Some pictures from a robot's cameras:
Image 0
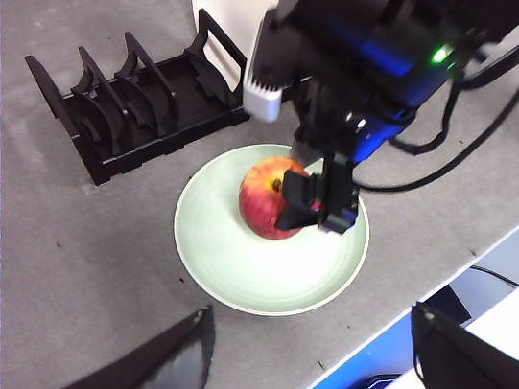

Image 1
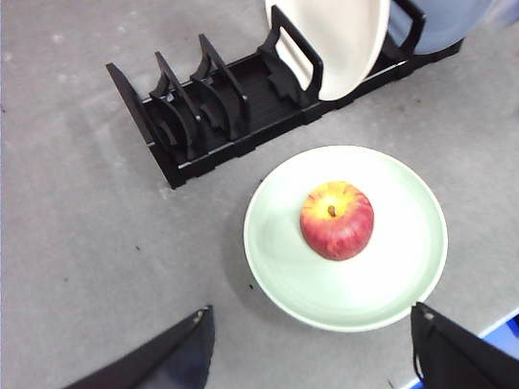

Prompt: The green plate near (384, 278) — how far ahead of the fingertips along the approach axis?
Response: ~0.269 m.

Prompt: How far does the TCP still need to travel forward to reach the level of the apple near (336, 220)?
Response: ~0.253 m.

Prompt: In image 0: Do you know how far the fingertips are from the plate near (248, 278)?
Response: ~0.311 m.

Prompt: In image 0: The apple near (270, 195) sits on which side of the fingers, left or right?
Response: Left.

